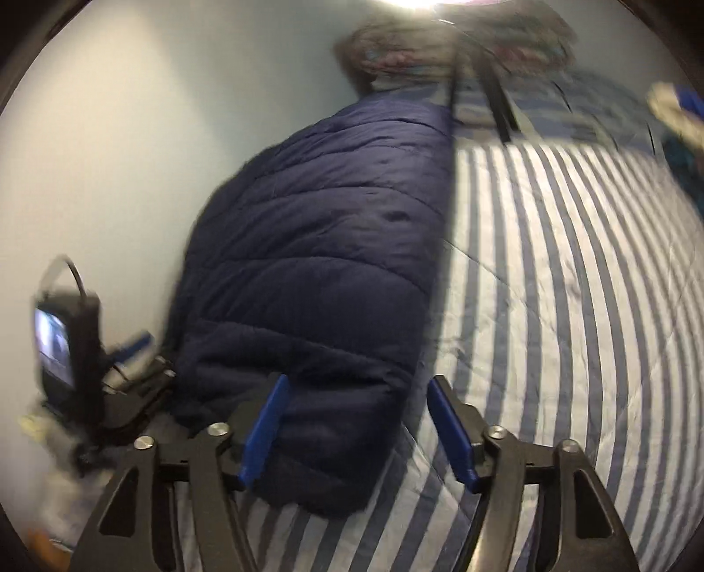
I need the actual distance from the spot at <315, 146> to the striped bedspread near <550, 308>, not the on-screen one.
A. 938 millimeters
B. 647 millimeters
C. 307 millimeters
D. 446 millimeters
C. 307 millimeters

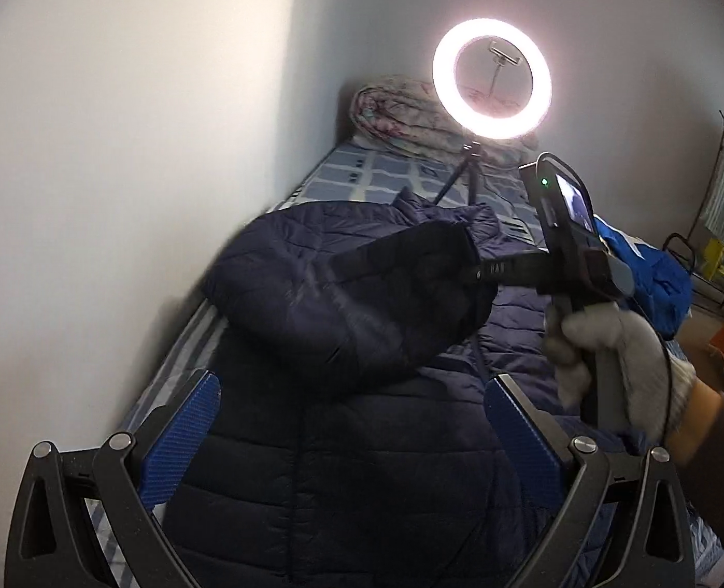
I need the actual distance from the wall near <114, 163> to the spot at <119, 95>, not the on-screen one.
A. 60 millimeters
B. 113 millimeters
A. 60 millimeters

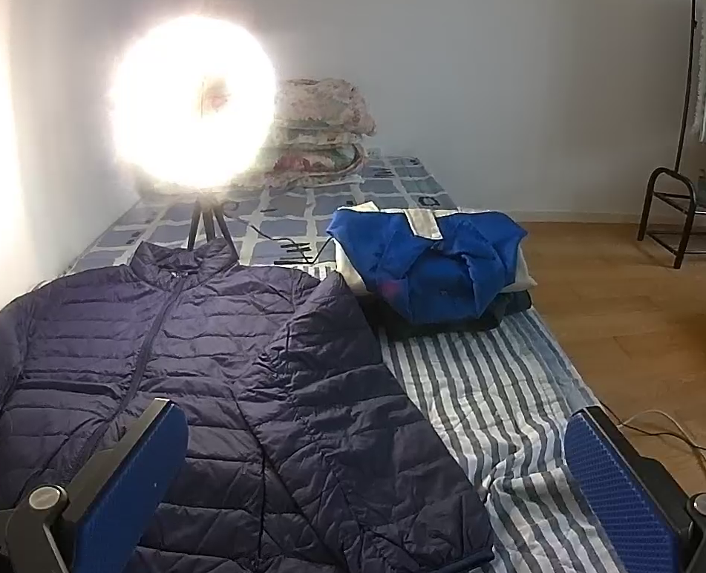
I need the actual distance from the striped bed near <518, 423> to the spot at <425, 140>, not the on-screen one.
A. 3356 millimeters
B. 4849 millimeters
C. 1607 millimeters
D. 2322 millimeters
C. 1607 millimeters

